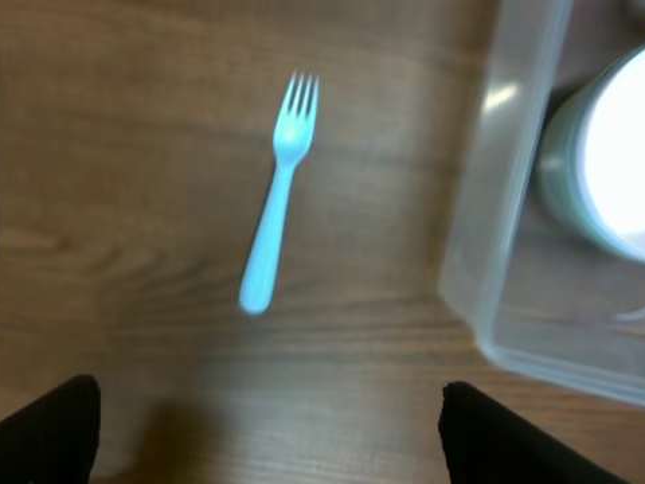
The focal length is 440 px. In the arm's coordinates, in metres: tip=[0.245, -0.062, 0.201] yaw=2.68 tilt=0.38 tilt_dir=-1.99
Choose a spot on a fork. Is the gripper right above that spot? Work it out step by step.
Fork: pixel (297, 113)
Where the gripper would land: (277, 270)
Gap right in the image ~ 0.013 m
Gap up in the image ~ 0.106 m
Image right, in the arm's axes = (cos(yaw), sin(yaw)) = (cos(2.68), sin(2.68)) = (-0.895, 0.445)
Image up, in the arm's axes = (-sin(yaw), cos(yaw)) = (-0.445, -0.895)
Move = gap right * image right + gap up * image up = 0.013 * (-0.895, 0.445) + 0.106 * (-0.445, -0.895) = (-0.059, -0.089) m
Goal = tip + move = (0.245, -0.062) + (-0.059, -0.089) = (0.186, -0.151) m
Distance to move = sqrt((-0.059)**2 + (-0.089)**2) = 0.107 m
Lined up (within 0.02 m)? 0.107 >= 0.02, so no
